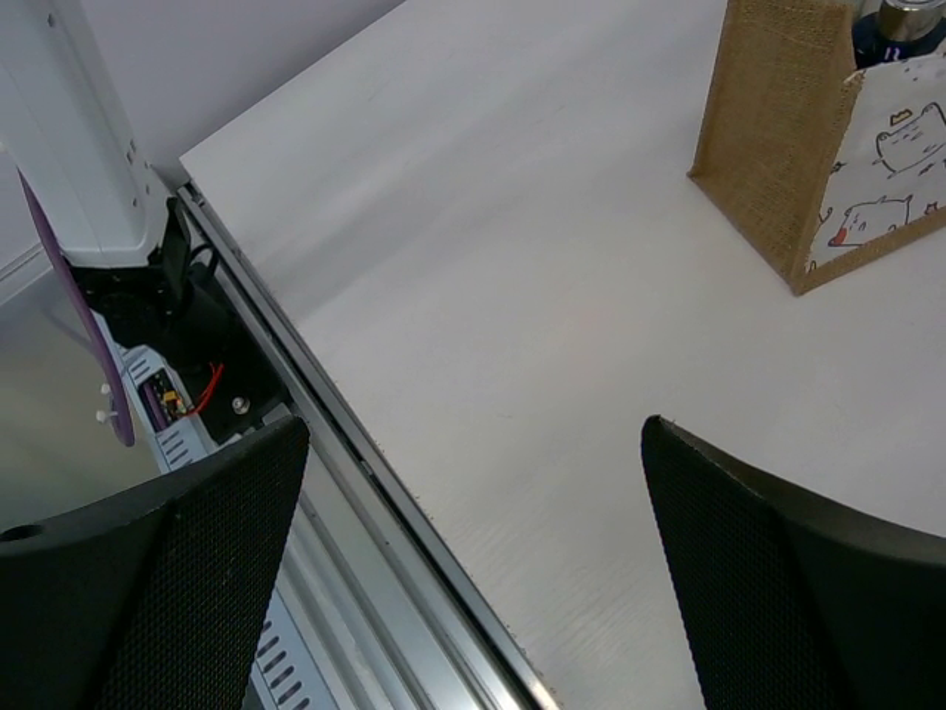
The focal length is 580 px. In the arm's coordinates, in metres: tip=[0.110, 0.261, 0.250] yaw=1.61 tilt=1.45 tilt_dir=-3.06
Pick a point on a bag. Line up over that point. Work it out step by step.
Bag: pixel (822, 154)
Where the gripper would land: (588, 588)
Error right in the image ≈ 0.162 m
Error up in the image ≈ 0.198 m
Image right, in the arm's axes = (cos(yaw), sin(yaw)) = (cos(1.61), sin(1.61)) = (-0.039, 0.999)
Image up, in the arm's axes = (-sin(yaw), cos(yaw)) = (-0.999, -0.039)
Move = error right · image right + error up · image up = 0.162 · (-0.039, 0.999) + 0.198 · (-0.999, -0.039) = (-0.204, 0.154) m
Target = tip + move = (0.110, 0.261) + (-0.204, 0.154) = (-0.094, 0.415) m
Distance to move = √((-0.204)² + 0.154²) = 0.256 m
Already lined up (within 0.02 m)? 0.256 ≥ 0.02, so no
